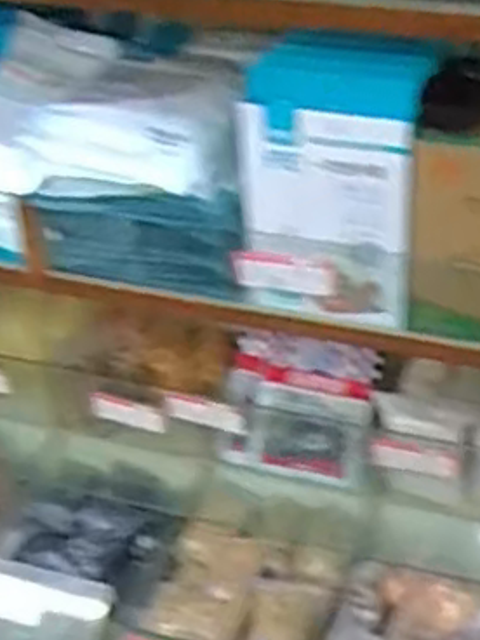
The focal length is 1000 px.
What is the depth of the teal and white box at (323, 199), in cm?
85.3
